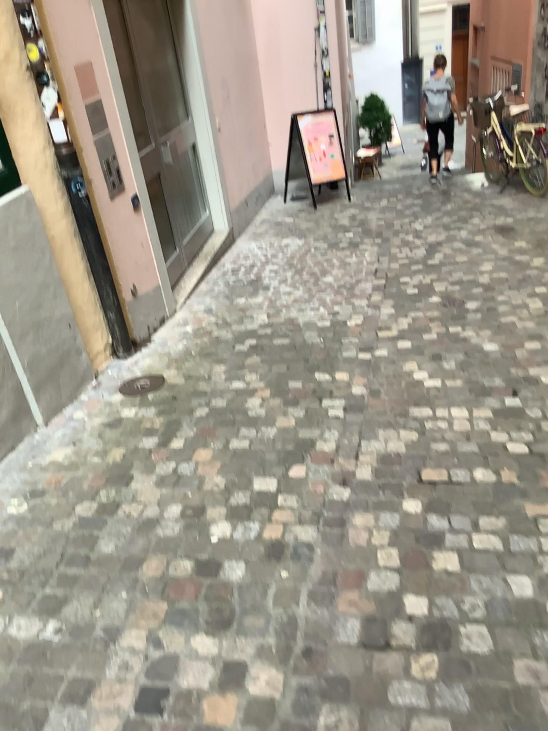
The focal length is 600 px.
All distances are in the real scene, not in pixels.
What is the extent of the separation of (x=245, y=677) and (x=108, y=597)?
0.53 meters

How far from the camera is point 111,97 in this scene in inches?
145

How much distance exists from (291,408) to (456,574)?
48.9 inches

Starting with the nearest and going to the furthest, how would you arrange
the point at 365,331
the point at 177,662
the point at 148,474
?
the point at 177,662
the point at 148,474
the point at 365,331

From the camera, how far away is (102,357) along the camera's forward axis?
3594 millimetres

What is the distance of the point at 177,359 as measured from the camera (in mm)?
3627

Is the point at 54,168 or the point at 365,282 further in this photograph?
the point at 365,282

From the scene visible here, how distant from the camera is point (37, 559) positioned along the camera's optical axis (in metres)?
2.06

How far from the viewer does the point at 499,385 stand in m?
2.94

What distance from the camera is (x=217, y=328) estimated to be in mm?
4059

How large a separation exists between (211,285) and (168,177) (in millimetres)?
912

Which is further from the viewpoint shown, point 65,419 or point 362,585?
point 65,419

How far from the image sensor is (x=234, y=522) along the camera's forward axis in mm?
2193

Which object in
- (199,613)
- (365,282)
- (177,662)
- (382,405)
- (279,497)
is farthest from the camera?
(365,282)

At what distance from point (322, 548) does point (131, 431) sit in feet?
3.96

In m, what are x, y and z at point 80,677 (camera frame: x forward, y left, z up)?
(1.64, 0.52, -0.86)

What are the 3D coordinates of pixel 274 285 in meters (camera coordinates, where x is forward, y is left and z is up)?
(4.82, -0.01, 0.57)

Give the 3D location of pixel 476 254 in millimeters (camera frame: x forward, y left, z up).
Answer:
(4992, -1683, 853)

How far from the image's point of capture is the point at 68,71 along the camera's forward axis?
3.32m

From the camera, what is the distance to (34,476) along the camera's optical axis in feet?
8.39

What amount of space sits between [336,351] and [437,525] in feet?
5.15

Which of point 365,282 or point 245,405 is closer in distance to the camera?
point 245,405

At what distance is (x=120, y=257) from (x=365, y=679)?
9.76 ft
